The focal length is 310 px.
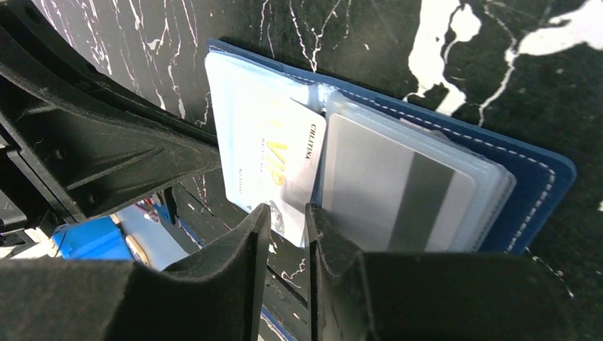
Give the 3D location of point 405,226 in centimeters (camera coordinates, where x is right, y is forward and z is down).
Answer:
(3.5, 10.5, 1.8)

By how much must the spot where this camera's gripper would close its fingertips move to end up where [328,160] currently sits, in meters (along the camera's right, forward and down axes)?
(0.018, -0.028, -0.023)

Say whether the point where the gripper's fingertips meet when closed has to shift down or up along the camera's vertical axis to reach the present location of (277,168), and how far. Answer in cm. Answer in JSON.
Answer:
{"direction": "up", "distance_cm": 2.0}

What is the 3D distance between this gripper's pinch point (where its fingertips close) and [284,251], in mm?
66

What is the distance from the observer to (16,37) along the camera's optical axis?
13.9 centimetres

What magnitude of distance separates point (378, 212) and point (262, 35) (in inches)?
3.55

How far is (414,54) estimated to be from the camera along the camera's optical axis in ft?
0.307

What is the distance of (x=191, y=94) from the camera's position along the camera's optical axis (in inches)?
7.99

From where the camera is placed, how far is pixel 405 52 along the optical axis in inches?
3.74

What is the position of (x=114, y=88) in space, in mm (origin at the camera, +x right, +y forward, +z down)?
(-101, 165, -46)

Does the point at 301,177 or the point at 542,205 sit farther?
the point at 301,177

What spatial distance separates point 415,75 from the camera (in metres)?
0.096

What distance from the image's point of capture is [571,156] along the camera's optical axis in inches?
3.04

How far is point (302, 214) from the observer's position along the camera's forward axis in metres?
0.156

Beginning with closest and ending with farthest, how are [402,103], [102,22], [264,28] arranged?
[402,103]
[264,28]
[102,22]

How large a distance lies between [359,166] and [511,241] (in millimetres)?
52

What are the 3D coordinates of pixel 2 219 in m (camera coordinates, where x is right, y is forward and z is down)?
(-0.140, 0.143, 0.021)

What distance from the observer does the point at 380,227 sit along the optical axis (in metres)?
0.115

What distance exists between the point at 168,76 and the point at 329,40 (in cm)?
14.8

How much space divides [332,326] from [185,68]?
0.182m

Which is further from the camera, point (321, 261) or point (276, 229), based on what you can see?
point (276, 229)

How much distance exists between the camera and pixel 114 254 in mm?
703

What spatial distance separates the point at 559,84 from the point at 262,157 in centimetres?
11.7

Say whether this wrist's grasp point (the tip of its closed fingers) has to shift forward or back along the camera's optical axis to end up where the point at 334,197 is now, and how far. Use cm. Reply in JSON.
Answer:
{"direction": "back", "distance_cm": 2.1}

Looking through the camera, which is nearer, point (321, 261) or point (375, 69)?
point (321, 261)

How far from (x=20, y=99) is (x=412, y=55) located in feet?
0.518

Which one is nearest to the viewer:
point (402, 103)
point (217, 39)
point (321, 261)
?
point (321, 261)
